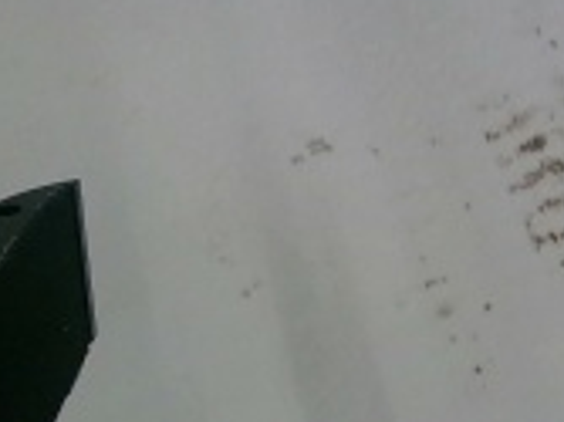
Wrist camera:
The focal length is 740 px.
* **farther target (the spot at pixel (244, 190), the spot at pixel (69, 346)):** the spot at pixel (244, 190)
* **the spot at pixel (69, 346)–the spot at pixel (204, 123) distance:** 186 mm
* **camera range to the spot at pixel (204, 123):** 276 mm
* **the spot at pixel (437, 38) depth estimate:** 284 mm
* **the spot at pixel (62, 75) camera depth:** 284 mm
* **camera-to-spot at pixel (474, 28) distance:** 285 mm
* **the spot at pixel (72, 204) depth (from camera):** 104 mm
